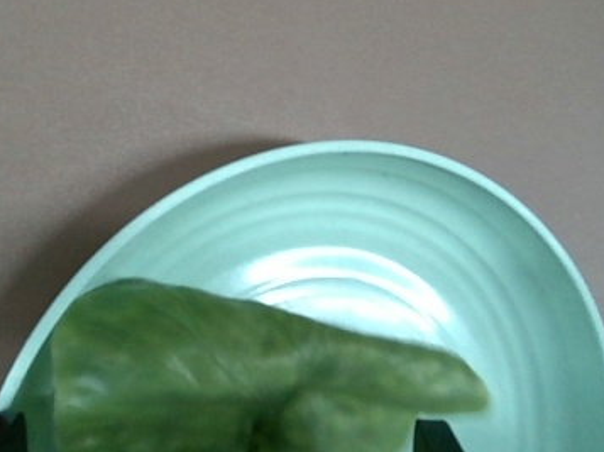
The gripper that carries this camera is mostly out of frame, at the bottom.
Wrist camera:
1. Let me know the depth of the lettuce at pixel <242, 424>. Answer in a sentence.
In this image, the depth of the lettuce at pixel <242, 424> is roughly 6 in.
